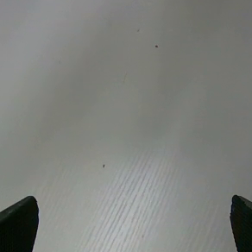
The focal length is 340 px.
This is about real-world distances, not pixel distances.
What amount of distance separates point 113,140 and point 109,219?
0.082 metres

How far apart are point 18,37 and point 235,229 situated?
0.375 meters

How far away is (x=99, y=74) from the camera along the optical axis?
0.379 meters

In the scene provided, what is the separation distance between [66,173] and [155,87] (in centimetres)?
13.2

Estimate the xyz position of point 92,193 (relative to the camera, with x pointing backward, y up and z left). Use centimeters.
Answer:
(-35.1, -7.2, 3.6)

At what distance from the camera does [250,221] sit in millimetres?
120

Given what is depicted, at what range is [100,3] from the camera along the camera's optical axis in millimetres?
400

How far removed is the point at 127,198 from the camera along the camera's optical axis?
337mm

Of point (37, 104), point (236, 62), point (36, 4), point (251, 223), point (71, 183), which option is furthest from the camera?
point (36, 4)

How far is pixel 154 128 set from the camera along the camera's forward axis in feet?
1.128

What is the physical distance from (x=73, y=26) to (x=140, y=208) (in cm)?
22.5

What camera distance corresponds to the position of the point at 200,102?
334mm

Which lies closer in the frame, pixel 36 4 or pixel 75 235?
pixel 75 235

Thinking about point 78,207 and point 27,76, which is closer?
point 78,207

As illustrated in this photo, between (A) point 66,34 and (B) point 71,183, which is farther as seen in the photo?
(A) point 66,34

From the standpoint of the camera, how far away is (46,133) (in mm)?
386

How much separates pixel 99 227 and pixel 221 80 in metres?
0.191

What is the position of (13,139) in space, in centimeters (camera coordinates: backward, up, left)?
(-40.0, -1.6, 13.2)

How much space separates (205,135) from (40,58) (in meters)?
0.217

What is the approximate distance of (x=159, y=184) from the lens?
1.079 feet

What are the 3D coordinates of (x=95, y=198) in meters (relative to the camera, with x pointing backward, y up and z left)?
(-0.348, -0.077, 0.032)

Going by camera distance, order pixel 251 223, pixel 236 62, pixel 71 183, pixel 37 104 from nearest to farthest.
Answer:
1. pixel 251 223
2. pixel 236 62
3. pixel 71 183
4. pixel 37 104

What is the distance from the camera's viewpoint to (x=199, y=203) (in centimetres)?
31.2
